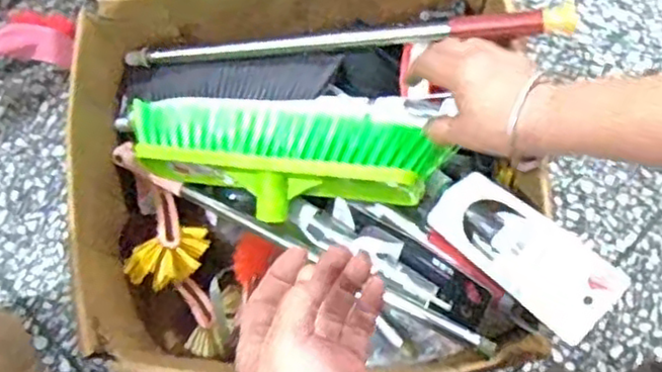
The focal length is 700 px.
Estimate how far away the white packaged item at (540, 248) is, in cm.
59.6
